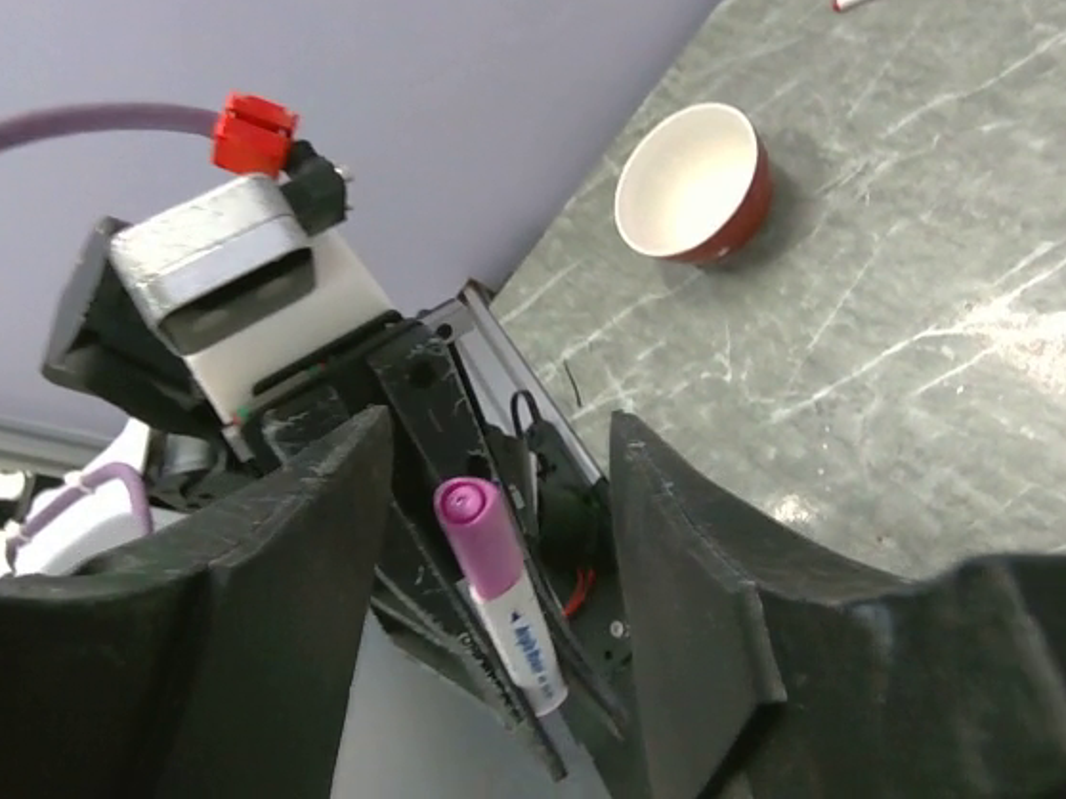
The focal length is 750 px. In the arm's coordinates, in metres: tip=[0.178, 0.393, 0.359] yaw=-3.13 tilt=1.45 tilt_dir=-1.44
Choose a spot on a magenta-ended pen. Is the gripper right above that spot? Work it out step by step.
Magenta-ended pen: pixel (472, 511)
Going straight down, the gripper lands at: (1014, 628)
Gap right in the image ≈ -0.002 m
Gap up in the image ≈ -0.017 m, after correcting for the viewing angle (in raw pixels, the point is above the landing spot)
Image right, in the arm's axes = (cos(yaw), sin(yaw)) = (cos(-3.13), sin(-3.13)) = (-1.000, -0.012)
Image up, in the arm's axes = (-sin(yaw), cos(yaw)) = (0.012, -1.000)
Move = gap right · image right + gap up · image up = -0.002 · (-1.000, -0.012) + (-0.017) · (0.012, -1.000) = (0.002, 0.017) m
Goal = tip + move = (0.178, 0.393) + (0.002, 0.017) = (0.180, 0.410) m
Length of the move = √(0.002² + 0.017²) = 0.017 m
Lined up (within 0.02 m)? 0.017 < 0.02, so yes
